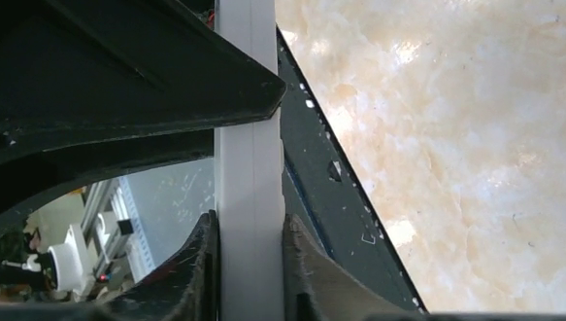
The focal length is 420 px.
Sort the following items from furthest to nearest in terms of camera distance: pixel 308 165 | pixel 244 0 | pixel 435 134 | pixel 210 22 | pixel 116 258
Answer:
pixel 116 258, pixel 210 22, pixel 308 165, pixel 435 134, pixel 244 0

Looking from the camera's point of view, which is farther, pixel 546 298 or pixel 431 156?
pixel 431 156

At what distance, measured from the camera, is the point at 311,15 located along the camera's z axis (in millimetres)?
368

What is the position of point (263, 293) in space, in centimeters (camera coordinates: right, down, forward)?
(-0.6, 3.7, 11.8)

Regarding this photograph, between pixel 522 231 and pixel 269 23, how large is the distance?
0.675ft

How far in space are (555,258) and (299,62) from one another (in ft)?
0.813

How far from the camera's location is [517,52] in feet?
0.805

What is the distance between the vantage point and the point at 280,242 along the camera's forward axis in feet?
0.405

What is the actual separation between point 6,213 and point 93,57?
2.81 inches

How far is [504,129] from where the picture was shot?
25.6 cm

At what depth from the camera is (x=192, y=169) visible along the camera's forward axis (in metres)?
0.561

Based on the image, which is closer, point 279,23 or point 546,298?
point 546,298

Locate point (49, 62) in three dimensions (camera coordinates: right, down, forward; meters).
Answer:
(-0.065, -0.027, 0.114)

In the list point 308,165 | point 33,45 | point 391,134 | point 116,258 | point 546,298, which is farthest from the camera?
point 116,258

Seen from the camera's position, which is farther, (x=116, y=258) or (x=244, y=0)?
(x=116, y=258)

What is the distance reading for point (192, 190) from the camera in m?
0.567

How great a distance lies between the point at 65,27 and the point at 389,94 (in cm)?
24.5

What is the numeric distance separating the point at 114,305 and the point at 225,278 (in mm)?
49

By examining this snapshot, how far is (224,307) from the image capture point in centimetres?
11.6

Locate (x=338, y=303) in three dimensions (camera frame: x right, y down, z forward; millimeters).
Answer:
(10, 26, 76)

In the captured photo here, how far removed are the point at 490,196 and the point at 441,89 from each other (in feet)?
0.248

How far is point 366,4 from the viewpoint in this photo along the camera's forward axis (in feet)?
1.058

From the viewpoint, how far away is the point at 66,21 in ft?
0.367
